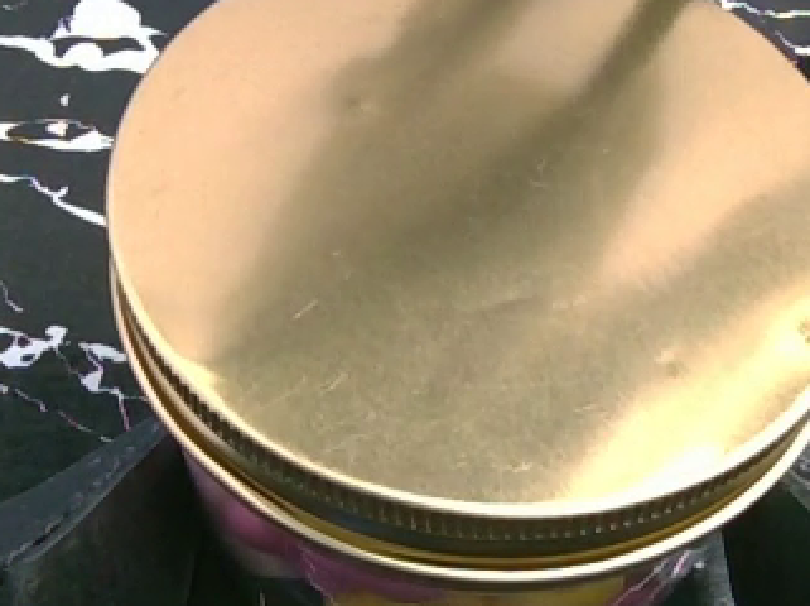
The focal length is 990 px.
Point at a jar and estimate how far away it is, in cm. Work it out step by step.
Pixel: (490, 233)
Edges: (195, 21), (720, 524)
Span in the image = sqrt((720 - 195)^2 + (524 - 21)^2) = 727 px
Actual span ≈ 7.9 cm
Depth = focal length * actual span / span in the image = 990 * 7.9 / 727 = 10.8 cm
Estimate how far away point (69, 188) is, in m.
0.178
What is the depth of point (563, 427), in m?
0.089
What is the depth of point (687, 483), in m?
0.087
